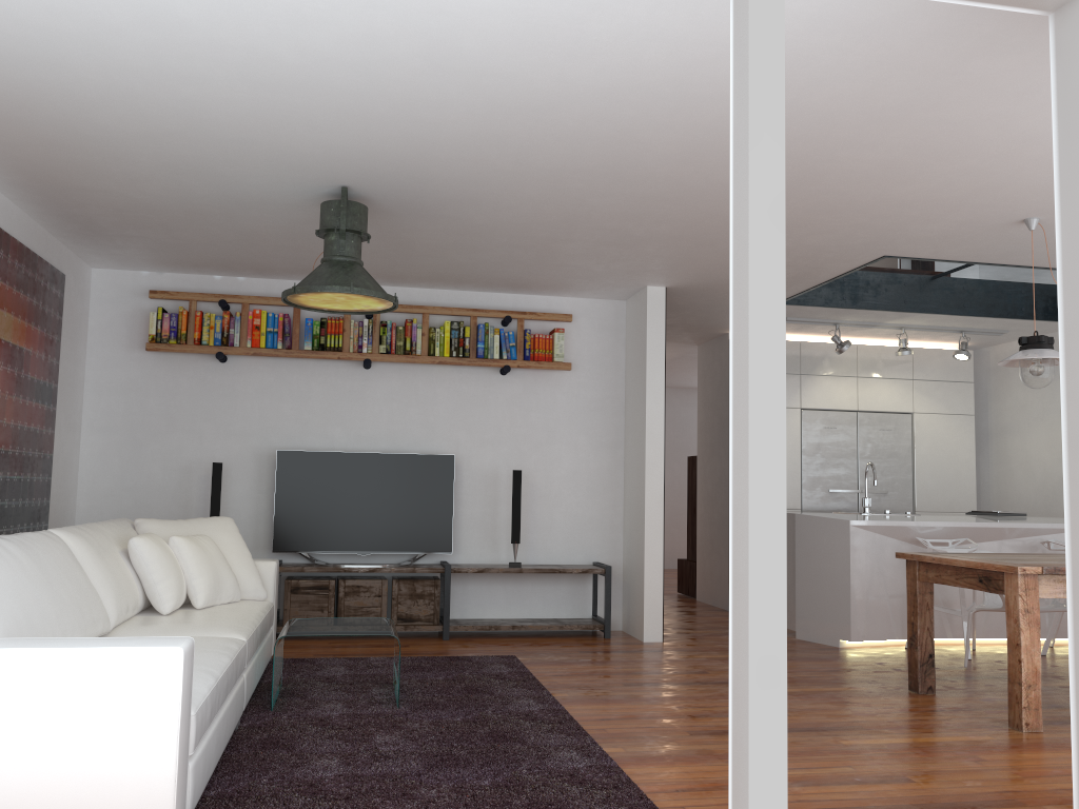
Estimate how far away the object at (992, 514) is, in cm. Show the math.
Endpoints: (965, 512), (1026, 515)
Actual size ≈ 48.2 cm
Apparent size = √((1026 - 965)² + (515 - 512)²) = 61 px
Focal length ≈ 930 px
Distance from the camera = focal length · actual size / apparent size = 930 · 48.2 / 61 = 734.9 cm
